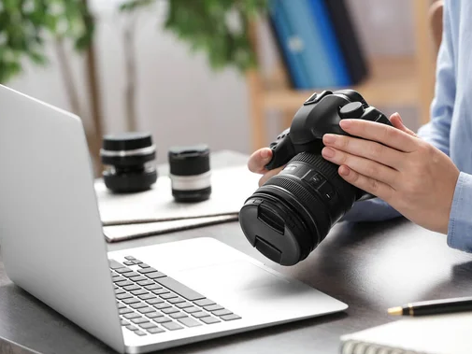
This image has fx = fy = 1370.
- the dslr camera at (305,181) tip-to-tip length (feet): 0.6
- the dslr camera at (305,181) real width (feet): 0.4
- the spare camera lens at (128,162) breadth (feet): 0.2
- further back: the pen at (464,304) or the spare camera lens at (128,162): spare camera lens
